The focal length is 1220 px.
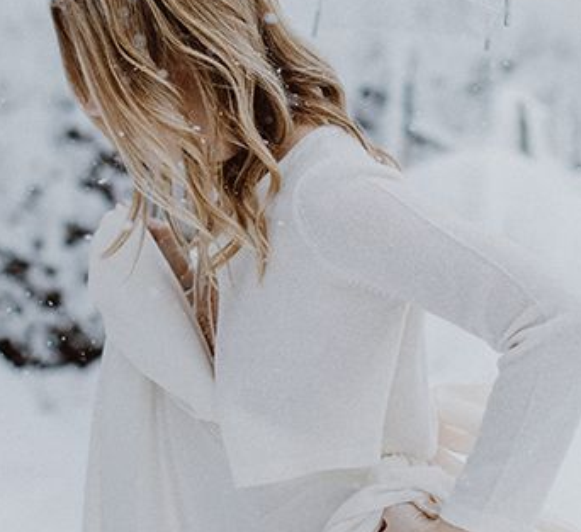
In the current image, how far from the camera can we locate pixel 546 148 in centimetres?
409

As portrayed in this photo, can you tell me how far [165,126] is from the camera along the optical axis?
3.22ft

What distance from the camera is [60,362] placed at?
4.19m

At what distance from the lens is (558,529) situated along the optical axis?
110 centimetres

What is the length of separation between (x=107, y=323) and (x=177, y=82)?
0.28 m

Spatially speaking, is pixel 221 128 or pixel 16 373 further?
pixel 16 373

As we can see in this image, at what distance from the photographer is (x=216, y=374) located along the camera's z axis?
1.04 metres

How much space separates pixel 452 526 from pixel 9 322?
11.2 ft

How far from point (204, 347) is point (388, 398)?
0.17 meters

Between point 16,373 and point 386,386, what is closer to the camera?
point 386,386

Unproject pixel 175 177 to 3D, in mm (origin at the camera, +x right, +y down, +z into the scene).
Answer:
(-92, -71, 993)

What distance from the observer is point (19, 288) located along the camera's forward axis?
416 cm

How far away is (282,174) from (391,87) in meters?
3.38

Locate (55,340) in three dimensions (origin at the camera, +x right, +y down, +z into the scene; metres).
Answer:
(-0.80, 0.26, 4.21)

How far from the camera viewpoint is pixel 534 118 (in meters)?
3.98

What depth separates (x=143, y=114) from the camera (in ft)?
3.20

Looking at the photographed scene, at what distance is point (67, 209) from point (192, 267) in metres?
3.04

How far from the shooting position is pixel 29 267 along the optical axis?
4.15m

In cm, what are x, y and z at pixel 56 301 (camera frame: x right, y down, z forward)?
(-79, 12, 419)

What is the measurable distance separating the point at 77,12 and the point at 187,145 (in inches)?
5.4
